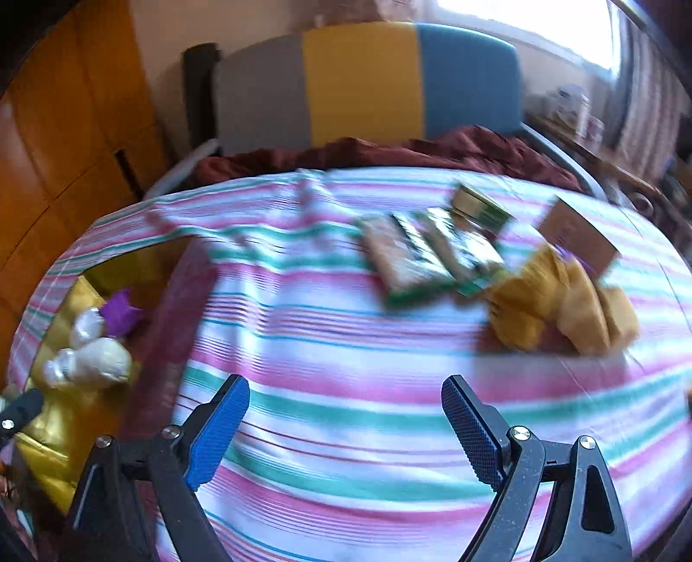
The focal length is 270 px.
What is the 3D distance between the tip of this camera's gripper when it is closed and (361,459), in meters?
0.058

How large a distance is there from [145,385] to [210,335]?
0.251ft

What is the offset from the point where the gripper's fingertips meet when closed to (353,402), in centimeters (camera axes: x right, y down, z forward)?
(0.4, 2.8, 3.3)

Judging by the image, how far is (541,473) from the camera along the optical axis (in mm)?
46

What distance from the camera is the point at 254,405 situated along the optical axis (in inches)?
6.47

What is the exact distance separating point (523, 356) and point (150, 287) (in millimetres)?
395

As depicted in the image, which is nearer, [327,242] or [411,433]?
[411,433]

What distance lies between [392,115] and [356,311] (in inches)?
31.60

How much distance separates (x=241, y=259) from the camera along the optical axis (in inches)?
10.17

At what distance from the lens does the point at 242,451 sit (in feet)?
0.473

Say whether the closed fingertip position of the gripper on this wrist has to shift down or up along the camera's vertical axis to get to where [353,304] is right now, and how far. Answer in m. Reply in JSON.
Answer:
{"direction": "up", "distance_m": 0.034}

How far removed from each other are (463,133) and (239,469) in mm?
660

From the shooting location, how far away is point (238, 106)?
71.3cm

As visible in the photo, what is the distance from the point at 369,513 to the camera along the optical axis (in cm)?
11.5

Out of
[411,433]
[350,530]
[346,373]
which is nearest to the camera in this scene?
[350,530]

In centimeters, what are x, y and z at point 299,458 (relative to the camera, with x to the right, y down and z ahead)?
(-2.8, 9.5, 14.0)

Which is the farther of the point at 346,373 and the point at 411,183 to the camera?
the point at 411,183

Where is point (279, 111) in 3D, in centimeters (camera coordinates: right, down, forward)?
(-22.7, -66.0, 72.5)

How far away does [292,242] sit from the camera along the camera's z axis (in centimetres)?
28.0

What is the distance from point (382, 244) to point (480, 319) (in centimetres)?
10.6

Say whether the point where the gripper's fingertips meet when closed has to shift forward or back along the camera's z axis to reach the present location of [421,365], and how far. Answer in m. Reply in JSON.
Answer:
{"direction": "forward", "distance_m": 0.046}

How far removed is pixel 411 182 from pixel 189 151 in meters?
1.349

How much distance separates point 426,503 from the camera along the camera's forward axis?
11.5cm

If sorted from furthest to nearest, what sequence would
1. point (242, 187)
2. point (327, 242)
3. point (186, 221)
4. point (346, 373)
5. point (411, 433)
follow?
point (242, 187) → point (186, 221) → point (327, 242) → point (346, 373) → point (411, 433)

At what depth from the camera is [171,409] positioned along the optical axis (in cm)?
16.1

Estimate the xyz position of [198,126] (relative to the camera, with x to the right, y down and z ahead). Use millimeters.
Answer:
(-616, -740, 807)

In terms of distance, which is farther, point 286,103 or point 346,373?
point 286,103
